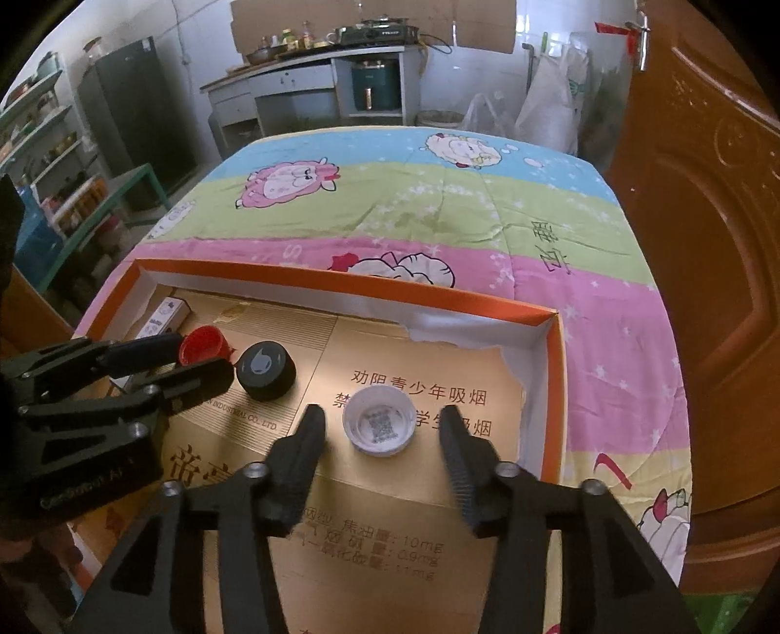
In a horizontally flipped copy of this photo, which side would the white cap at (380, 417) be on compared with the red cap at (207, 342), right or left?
left

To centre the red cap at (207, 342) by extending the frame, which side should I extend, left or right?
left

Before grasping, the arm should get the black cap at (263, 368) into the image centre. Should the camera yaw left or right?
left

